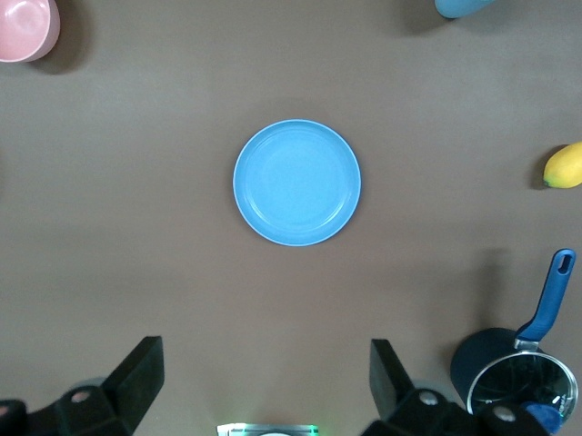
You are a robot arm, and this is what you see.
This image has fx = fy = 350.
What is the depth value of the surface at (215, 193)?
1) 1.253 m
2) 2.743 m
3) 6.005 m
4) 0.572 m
4

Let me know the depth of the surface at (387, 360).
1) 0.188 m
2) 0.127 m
2

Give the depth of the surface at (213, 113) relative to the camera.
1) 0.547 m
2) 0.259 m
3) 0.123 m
1

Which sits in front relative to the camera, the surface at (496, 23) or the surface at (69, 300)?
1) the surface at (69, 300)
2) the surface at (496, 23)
2

